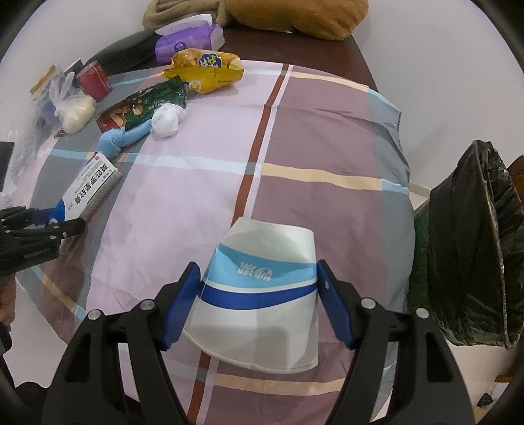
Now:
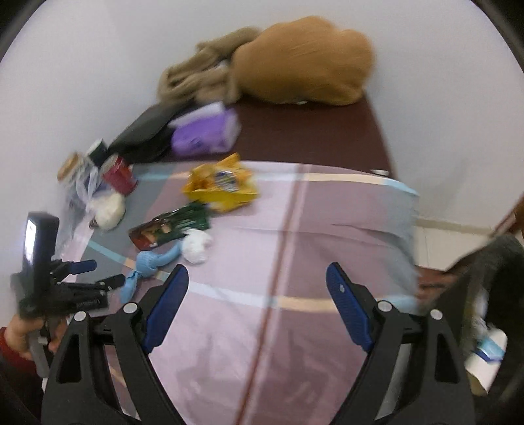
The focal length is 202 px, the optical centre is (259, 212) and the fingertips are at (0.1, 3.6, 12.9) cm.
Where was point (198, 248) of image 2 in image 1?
[170, 117]
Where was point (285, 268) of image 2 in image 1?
[266, 137]
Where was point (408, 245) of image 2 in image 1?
[395, 139]
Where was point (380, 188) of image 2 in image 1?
[364, 93]
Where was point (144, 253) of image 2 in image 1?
[109, 131]
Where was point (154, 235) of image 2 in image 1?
[123, 118]
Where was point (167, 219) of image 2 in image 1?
[140, 99]
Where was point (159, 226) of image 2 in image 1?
[131, 108]
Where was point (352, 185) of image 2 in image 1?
[336, 85]
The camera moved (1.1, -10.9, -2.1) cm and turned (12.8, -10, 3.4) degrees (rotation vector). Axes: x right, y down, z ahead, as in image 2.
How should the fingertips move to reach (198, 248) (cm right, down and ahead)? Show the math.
In image 1: (170, 117)
Lens distortion: too large to triangulate
Depth by eye ≈ 26.4 cm
Right of the camera ≈ -8.3 cm
Down from the camera ≈ 4.9 cm
From the fingertips = (right, down, depth) − fingertips = (-8.3, 4.9, 26.4) − (0.1, 3.6, 12.9) = (-8.4, 1.3, 13.5) cm
Is that point where the fingertips would close? no
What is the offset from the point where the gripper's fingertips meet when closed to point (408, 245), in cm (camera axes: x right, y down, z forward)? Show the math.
In image 1: (395, 139)
Lens distortion: too large to triangulate
Depth by eye ≈ 22.1 cm
Right of the camera ≈ 20.7 cm
Down from the camera ≈ 4.5 cm
From the fingertips = (right, down, depth) − fingertips = (20.7, 4.5, 22.1) − (0.1, 3.6, 12.9) = (20.6, 0.9, 9.2) cm
Is that point where the fingertips would close? no
